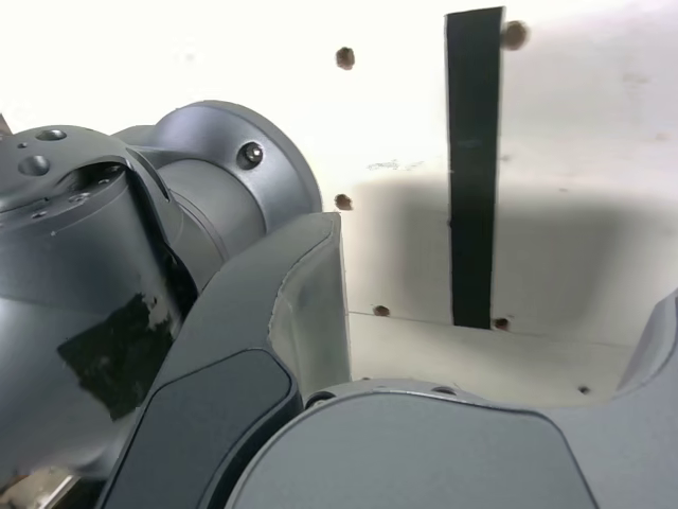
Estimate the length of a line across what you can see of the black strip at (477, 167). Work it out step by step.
True size ≈ 1.9 cm
Edges: (449, 167), (496, 168)
Size in the image = sqrt((496 - 449)^2 + (168 - 167)^2) = 47 px
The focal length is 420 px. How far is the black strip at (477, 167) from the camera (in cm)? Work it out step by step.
Distance from the camera = focal length * true size / size in the image = 420 * 1.9 / 47 = 17.0 cm
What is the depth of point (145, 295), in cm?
14.0
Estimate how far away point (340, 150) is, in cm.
19.4
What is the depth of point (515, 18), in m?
0.14
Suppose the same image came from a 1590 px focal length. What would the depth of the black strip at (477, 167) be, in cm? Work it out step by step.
Distance from the camera = focal length * true size / size in the image = 1590 * 1.9 / 47 = 64.3 cm
